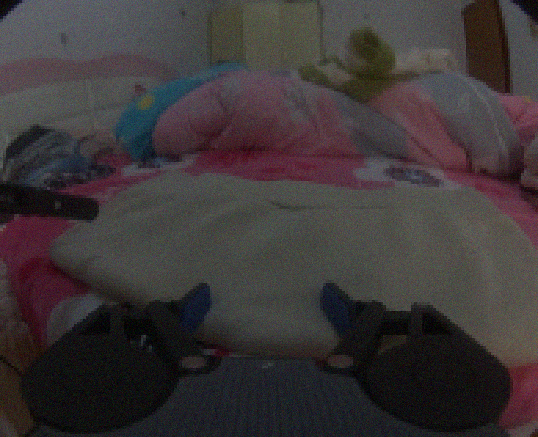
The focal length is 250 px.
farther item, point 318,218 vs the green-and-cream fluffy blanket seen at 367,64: the green-and-cream fluffy blanket seen at 367,64
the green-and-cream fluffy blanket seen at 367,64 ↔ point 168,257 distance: 54.8 centimeters
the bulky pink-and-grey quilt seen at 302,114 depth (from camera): 54.3 centimeters
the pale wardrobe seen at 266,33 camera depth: 172.6 centimeters
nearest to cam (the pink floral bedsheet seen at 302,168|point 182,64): the pink floral bedsheet seen at 302,168
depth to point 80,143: 68.0 centimeters
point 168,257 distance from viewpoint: 18.6 centimeters
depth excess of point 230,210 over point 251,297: 8.4 centimeters
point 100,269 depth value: 16.9 centimeters
